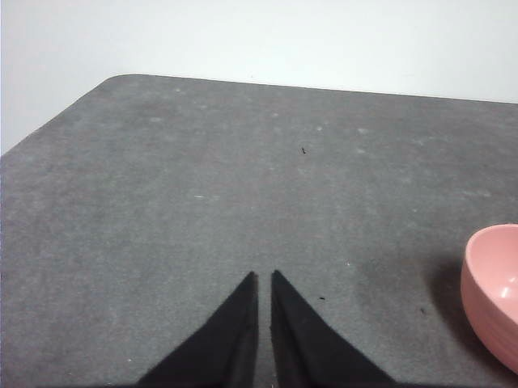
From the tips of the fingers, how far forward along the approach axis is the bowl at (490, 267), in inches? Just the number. 4.9
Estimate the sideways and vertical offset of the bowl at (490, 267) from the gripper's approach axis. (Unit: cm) 15.9 right, then 7.0 down
